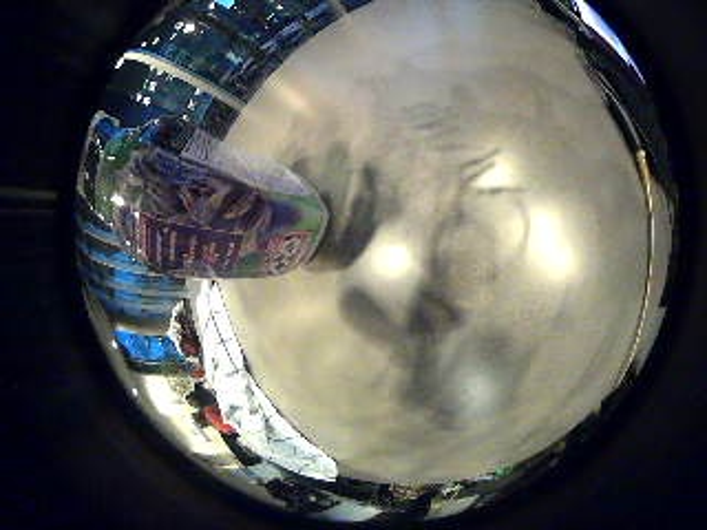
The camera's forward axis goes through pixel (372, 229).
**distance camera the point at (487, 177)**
About 9.0 cm.

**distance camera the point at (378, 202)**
About 11.8 cm.

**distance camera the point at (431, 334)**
About 8.6 cm.

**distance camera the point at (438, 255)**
About 9.5 cm.

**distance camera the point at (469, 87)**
About 10.3 cm.

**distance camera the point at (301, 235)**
About 9.6 cm.

